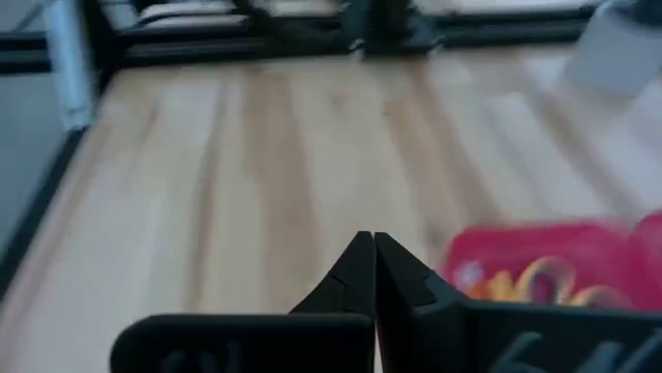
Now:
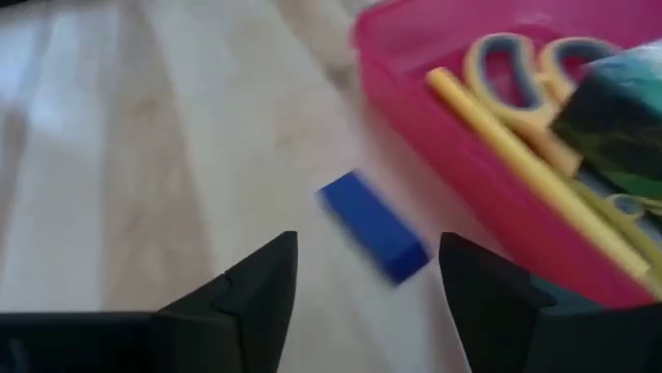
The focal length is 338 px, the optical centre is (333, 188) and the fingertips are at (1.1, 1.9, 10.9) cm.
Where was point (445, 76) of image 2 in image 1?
[505, 277]
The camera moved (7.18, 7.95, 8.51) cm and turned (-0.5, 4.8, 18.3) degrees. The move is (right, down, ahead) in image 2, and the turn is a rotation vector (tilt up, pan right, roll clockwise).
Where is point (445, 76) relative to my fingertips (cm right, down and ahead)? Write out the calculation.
Match in image 1: (505, 277)
Lens distortion: small
With the camera's turn undone = (505, 277) rotated by (0.5, -4.8, -18.3) degrees = (489, 219)
Disparity in y = 219 - 76 = 143 px
Pixels from centre = 219 - 188 = 31 px
Depth = (focal length · move down - pixels from centre · move ahead) / disparity = (338 · 7.95 - 31 · 8.51) / 143 = (2687.1 - 263.81) / 143 = 2423.29 / 143 = 16.9 cm
Right of the camera = (x - centre x) · depth / focal length = (445 - 333) · 16.9 / 338 = 5.6 cm
Down from the camera = (y - centre y) · depth / focal length = (76 - 188) · 16.9 / 338 = -5.6 cm
Offset = (right, down, depth) - fingertips = (5.6, -5.6, 16.9) - (1.1, 1.9, 10.9) = (4.5, -7.5, 6.0) cm
Would the fingertips close on that exact spot? no
